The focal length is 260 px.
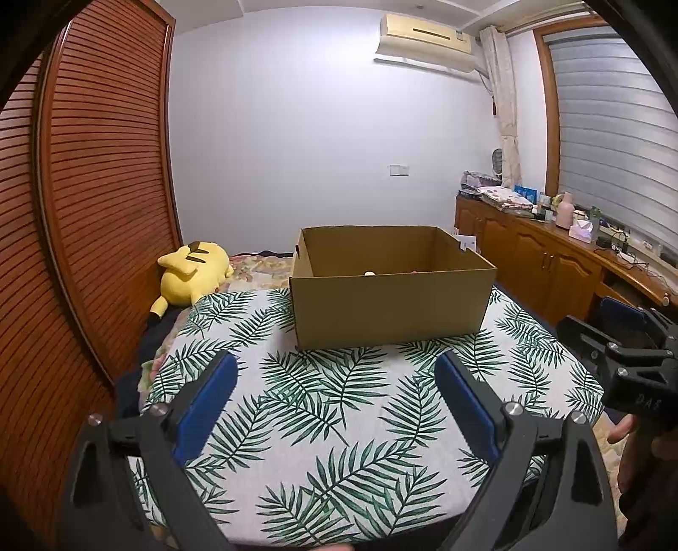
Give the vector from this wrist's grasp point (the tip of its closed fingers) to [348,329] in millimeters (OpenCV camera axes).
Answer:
(16, 32, 236)

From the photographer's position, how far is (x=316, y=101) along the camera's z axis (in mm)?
1661

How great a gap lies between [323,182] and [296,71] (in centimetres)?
97.3

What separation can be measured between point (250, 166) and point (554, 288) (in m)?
2.273

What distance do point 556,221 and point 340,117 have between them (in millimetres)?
1753

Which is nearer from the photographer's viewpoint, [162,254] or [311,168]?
[162,254]

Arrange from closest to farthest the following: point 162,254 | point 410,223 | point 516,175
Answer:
point 162,254, point 516,175, point 410,223

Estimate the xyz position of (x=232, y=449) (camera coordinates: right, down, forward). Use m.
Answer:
(-0.116, 0.183, 0.225)

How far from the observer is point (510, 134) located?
5.019 ft

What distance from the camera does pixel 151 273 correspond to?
2.693ft

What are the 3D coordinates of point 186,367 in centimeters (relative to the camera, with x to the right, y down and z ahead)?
(-22.9, 13.0, 33.2)

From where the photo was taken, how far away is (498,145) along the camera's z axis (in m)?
1.933

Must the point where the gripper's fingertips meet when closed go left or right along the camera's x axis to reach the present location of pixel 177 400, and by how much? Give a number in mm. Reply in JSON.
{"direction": "left", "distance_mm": 56}

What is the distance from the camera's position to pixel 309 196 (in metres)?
2.010

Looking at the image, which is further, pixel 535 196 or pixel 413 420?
pixel 535 196

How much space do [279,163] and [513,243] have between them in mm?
1823

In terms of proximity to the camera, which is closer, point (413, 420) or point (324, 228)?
point (413, 420)

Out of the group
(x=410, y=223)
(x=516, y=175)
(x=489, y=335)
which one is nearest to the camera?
(x=489, y=335)

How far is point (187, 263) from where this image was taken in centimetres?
90.0

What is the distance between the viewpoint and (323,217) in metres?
2.106

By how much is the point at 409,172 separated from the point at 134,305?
6.908ft

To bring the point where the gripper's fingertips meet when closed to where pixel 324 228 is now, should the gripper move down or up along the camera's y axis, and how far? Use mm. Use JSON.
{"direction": "up", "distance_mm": 145}

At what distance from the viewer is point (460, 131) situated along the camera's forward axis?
186.7 cm

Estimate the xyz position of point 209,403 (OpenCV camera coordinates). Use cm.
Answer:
(-4.9, 4.7, 8.4)

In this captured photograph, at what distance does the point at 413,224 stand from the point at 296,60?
5.702ft

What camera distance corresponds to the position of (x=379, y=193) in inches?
81.50

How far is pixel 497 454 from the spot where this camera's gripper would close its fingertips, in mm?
92
